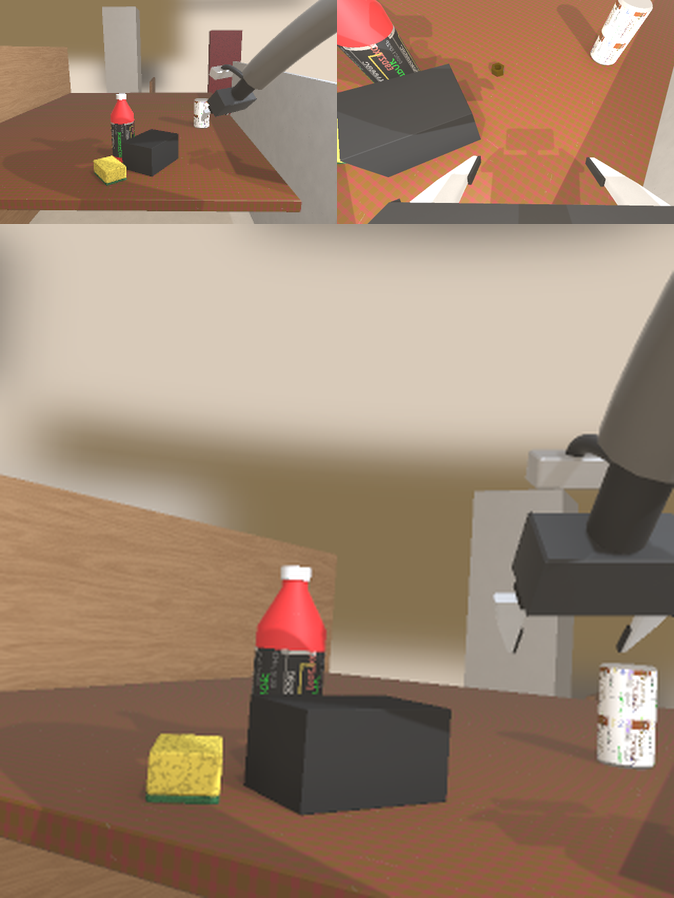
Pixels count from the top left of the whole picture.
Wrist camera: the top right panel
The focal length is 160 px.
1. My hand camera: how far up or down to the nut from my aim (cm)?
The vertical component of the nut's offset from the gripper axis, in the wrist image, is 6.9 centimetres up.
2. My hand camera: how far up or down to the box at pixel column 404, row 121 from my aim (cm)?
The vertical component of the box at pixel column 404, row 121's offset from the gripper axis, in the wrist image, is 0.6 centimetres up.
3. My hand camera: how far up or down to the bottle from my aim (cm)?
The vertical component of the bottle's offset from the gripper axis, in the wrist image, is 10.7 centimetres up.
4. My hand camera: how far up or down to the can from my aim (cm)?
The vertical component of the can's offset from the gripper axis, in the wrist image, is 14.1 centimetres up.
